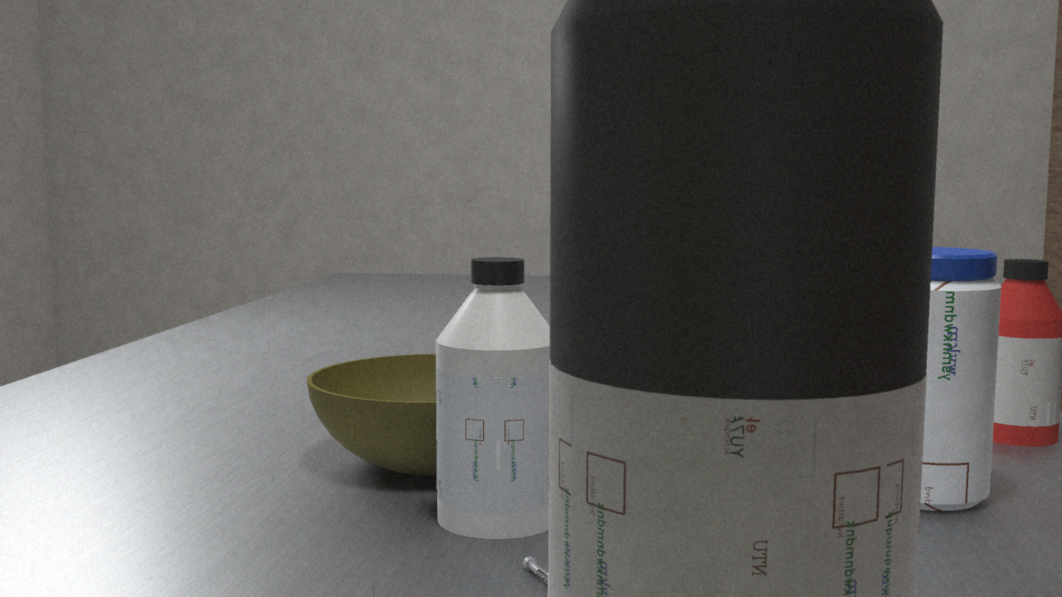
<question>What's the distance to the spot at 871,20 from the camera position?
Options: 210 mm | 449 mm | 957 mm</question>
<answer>210 mm</answer>
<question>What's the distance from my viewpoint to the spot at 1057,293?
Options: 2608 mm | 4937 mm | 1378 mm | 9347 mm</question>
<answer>2608 mm</answer>
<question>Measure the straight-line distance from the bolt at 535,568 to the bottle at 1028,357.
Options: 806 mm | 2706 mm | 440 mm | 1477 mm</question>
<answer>440 mm</answer>
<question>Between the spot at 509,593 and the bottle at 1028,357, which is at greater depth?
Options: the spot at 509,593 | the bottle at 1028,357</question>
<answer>the bottle at 1028,357</answer>
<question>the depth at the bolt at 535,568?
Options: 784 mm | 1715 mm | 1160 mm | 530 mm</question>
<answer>530 mm</answer>
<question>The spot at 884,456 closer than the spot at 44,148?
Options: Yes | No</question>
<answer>Yes</answer>
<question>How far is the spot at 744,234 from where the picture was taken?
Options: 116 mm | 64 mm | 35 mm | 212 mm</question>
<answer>212 mm</answer>
